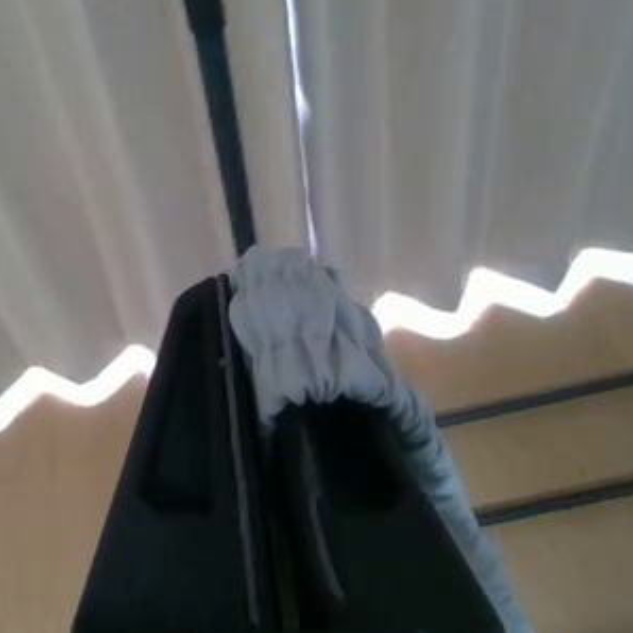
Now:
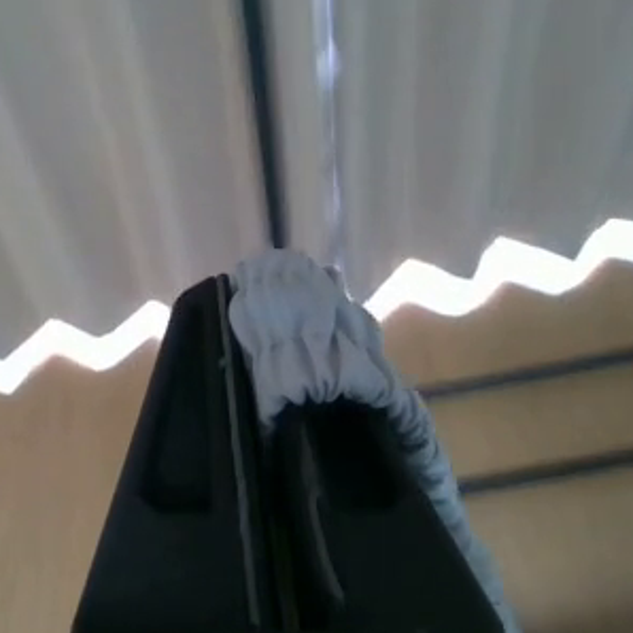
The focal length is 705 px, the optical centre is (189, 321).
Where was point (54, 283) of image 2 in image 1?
[34, 327]
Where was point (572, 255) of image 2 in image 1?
[552, 287]
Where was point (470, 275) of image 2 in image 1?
[450, 307]
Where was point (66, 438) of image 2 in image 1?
[52, 481]
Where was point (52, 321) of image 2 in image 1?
[33, 369]
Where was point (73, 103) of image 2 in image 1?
[45, 151]
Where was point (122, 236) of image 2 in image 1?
[101, 278]
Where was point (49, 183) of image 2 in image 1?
[25, 230]
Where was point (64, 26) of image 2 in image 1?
[33, 77]
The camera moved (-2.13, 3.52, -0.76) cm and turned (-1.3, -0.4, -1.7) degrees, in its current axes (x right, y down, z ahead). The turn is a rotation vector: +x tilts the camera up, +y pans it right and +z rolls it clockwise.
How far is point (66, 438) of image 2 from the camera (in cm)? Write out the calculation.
Match in image 1: (52, 481)
Lens distortion: small
With the camera's turn undone = (52, 481) rotated by (1.3, 0.4, 1.7) degrees = (53, 460)
Parallax in y = 460 − 438 = 22 px
Pixels from centre = 460 − 321 = 139 px
Depth = (focal length × move down − pixels from centre × move ahead) / parallax = (705 × 3.52 − 139 × (-0.76)) / 22 = (2481.6 − (-105.64)) / 22 = 2587.24 / 22 = 117.6 cm
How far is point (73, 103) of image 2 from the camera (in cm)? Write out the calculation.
Match in image 1: (45, 151)
Lens distortion: small
With the camera's turn undone = (45, 151) rotated by (1.3, 0.4, 1.7) degrees = (55, 130)
Parallax in y = 130 − 103 = 27 px
Pixels from centre = 130 − 321 = -191 px
Depth = (focal length × move down − pixels from centre × move ahead) / parallax = (705 × 3.52 − (-191) × (-0.76)) / 27 = (2481.6 − 145.16) / 27 = 2336.44 / 27 = 86.5 cm
